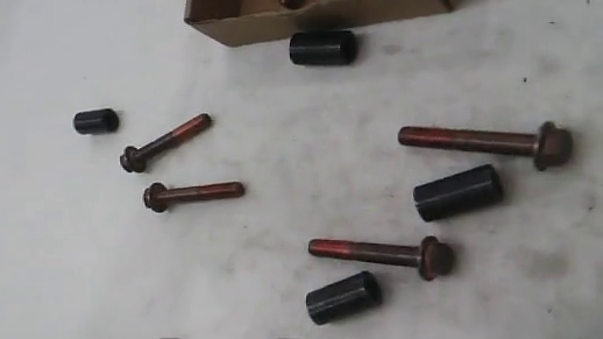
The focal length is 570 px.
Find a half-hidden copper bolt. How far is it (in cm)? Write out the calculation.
Position in the image: (433, 259)
Edge pixels: (330, 258), (454, 258)
Apparent span = 454 - 330 = 124 px
Real span ~ 6.1 cm
Distance from the camera = focal length * real span / apparent span = 570 * 6.1 / 124 = 28.0 cm
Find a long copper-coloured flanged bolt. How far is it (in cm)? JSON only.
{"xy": [135, 157], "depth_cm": 40.8}
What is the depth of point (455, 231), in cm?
27.0
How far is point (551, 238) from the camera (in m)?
0.246
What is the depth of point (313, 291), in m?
0.296
